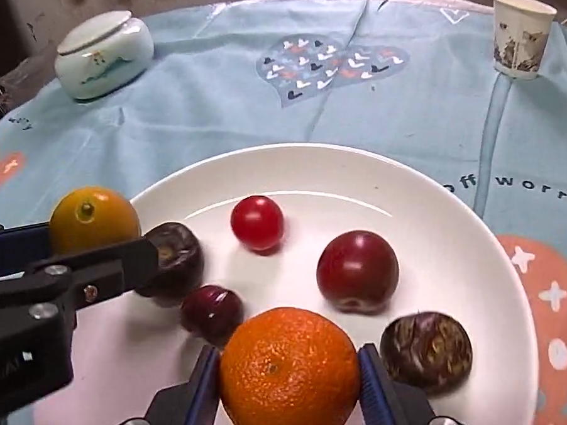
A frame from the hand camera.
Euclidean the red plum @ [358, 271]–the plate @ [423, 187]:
7.0 cm
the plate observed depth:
20.7 cm
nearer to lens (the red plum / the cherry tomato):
the red plum
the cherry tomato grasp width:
3.2 cm
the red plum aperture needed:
4.0 cm
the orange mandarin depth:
10.2 cm
